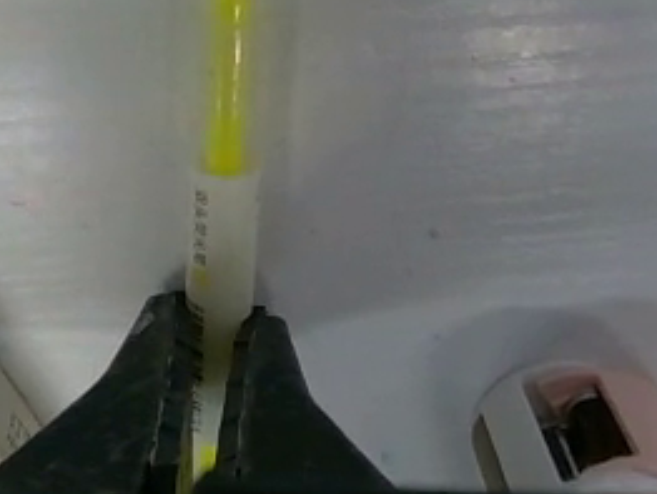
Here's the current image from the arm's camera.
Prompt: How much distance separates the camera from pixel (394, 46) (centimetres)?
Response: 12.9 centimetres

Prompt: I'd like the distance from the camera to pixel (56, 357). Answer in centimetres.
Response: 15.1 centimetres

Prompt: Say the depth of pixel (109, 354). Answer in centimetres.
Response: 15.2 centimetres

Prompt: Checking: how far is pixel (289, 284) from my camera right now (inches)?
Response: 5.8 inches

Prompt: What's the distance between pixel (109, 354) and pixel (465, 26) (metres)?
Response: 0.073 metres

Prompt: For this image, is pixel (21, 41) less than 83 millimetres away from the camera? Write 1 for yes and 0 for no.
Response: 0

